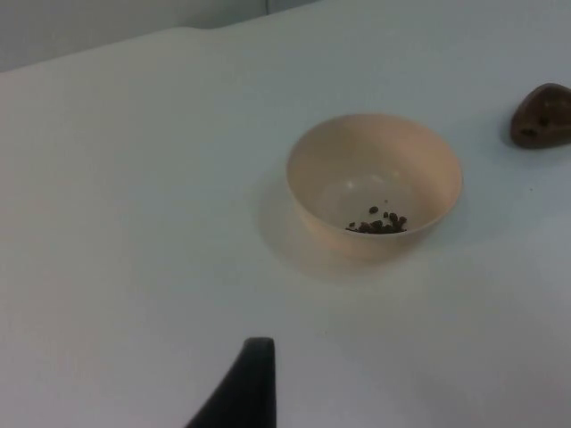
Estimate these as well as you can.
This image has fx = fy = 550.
distance from the small brown teardrop-shaped cup seen at (542, 118) to the bowl seen at (358, 162) is roughly 0.202 metres
The true width of the bowl seen at (358, 162) is 0.142 metres.
